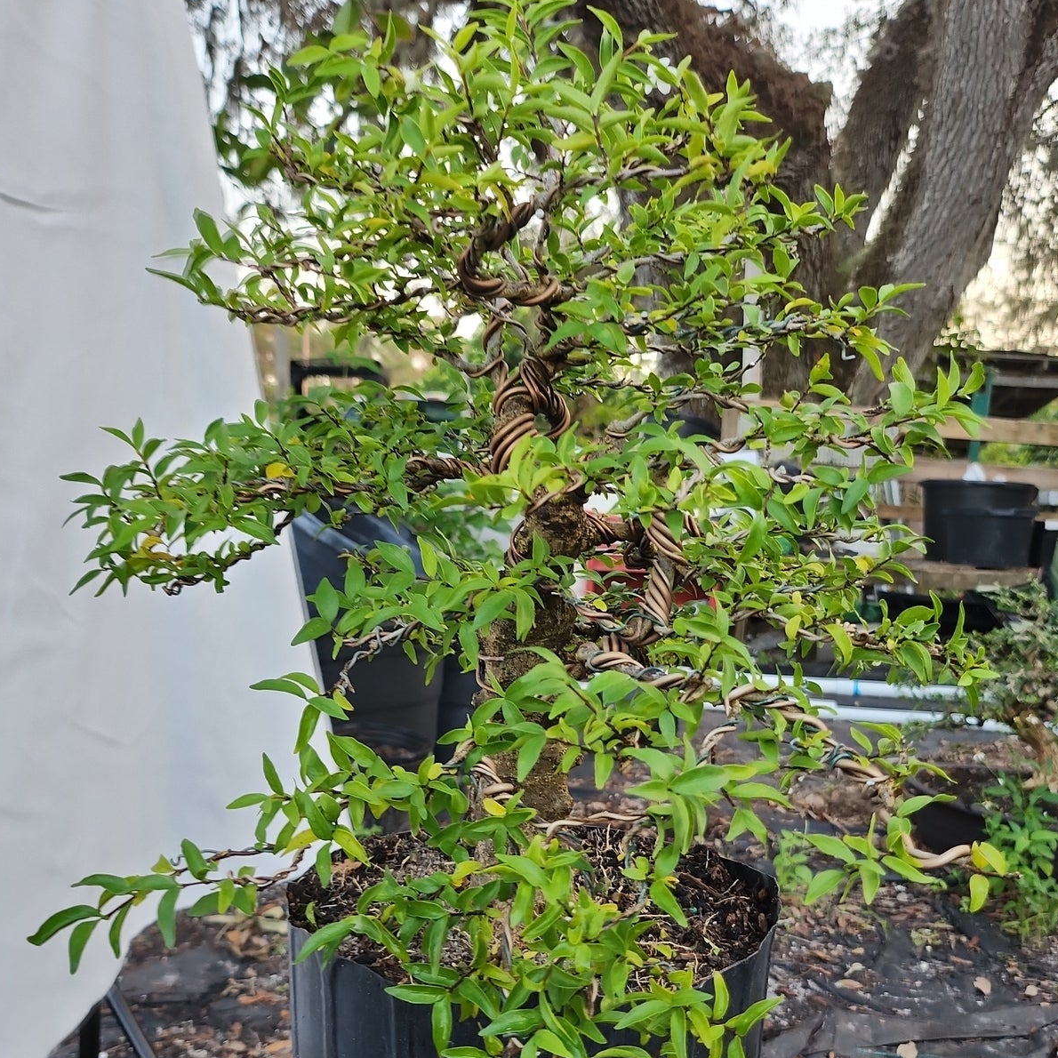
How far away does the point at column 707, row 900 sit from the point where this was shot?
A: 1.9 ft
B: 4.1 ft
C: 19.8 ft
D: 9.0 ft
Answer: B
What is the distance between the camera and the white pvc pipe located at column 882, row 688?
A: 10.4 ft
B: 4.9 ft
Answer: A
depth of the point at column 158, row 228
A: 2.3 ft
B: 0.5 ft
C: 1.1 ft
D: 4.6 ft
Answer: D
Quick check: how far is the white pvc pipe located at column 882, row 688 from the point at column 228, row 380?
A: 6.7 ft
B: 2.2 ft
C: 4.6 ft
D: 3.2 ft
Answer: A
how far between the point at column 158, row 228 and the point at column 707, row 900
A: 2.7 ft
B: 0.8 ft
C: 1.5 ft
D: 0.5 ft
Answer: A
